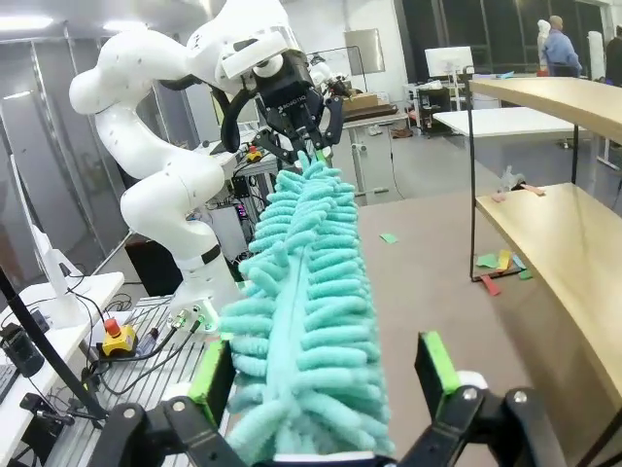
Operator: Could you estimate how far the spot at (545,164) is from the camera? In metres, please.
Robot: 2.761
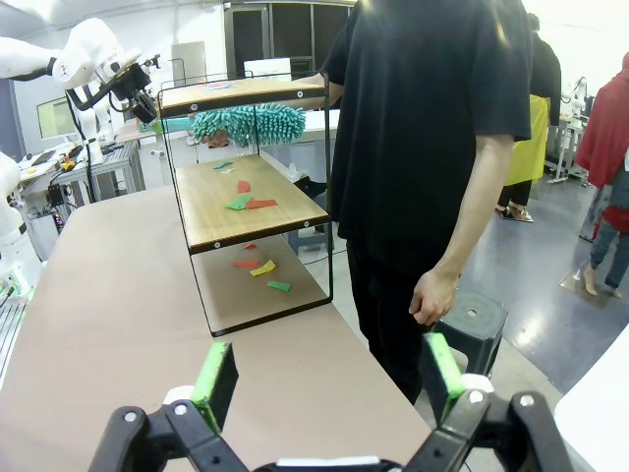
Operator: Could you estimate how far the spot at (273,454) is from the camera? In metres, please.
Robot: 0.350
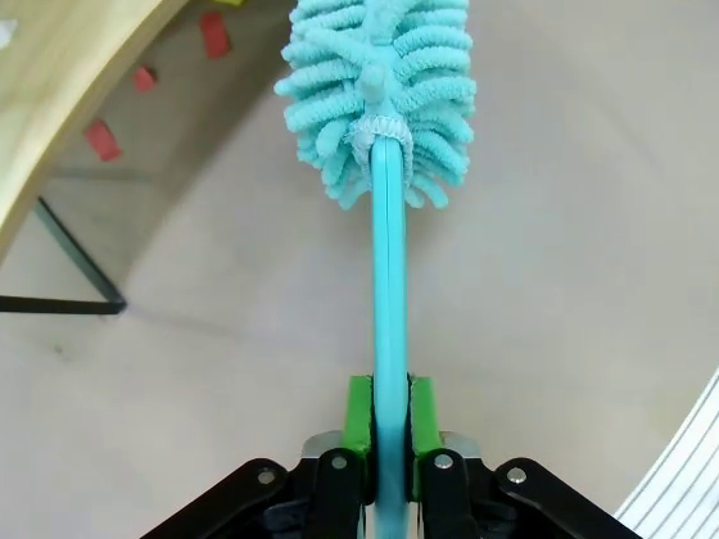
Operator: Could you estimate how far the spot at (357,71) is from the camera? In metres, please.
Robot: 0.142
